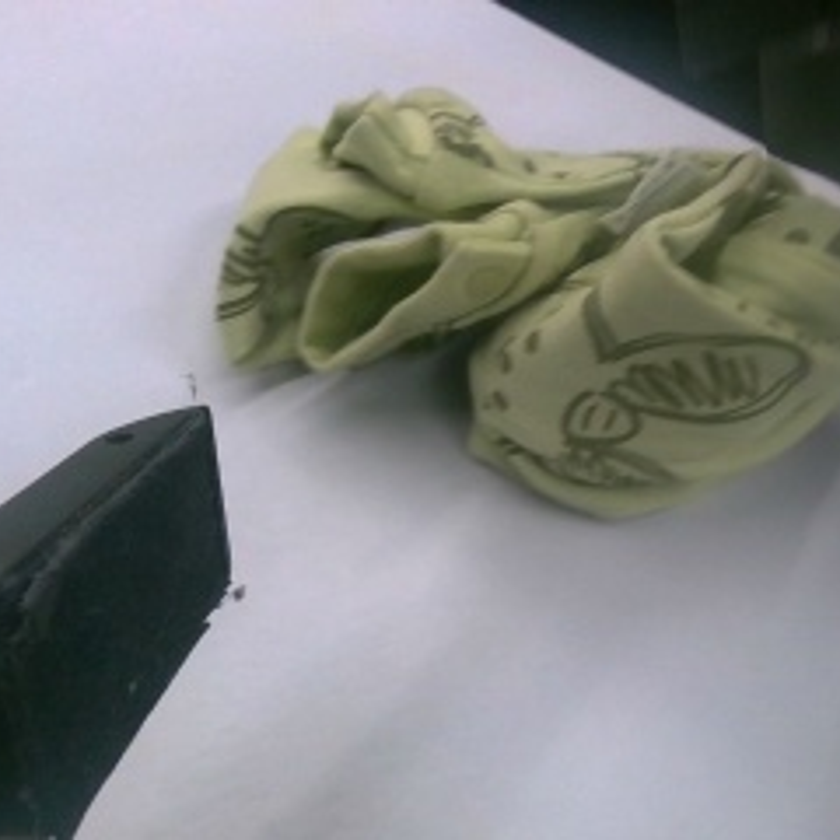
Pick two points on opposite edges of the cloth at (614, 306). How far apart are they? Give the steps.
Real size ≈ 15.9 cm
Edges: (268, 161), (839, 401)
Apparent size = √((839 - 268)² + (401 - 161)²) = 619 px
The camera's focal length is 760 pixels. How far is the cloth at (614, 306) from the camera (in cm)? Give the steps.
Distance = focal length · real size / apparent size = 760 · 15.9 / 619 = 19.5 cm
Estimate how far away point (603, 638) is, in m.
0.186
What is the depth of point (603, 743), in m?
0.167
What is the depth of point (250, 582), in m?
0.170
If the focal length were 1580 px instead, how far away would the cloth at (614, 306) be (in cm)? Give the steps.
Distance = focal length · real size / apparent size = 1580 · 15.9 / 619 = 40.6 cm
